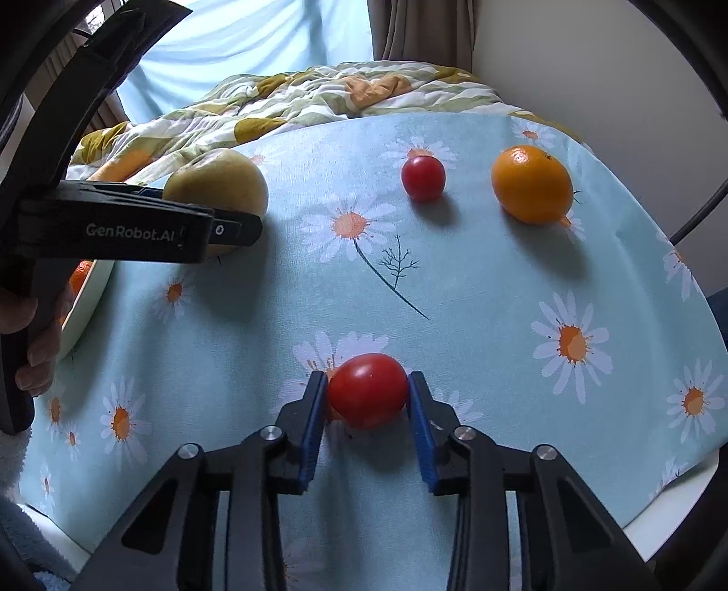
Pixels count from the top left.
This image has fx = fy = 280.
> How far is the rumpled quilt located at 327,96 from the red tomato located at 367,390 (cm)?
70.8cm
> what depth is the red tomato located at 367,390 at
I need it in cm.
10.4cm
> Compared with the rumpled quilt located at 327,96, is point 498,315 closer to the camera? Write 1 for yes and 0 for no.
1
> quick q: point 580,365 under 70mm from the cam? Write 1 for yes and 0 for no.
0
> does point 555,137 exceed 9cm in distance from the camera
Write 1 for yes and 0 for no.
1
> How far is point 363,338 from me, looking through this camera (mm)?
139mm
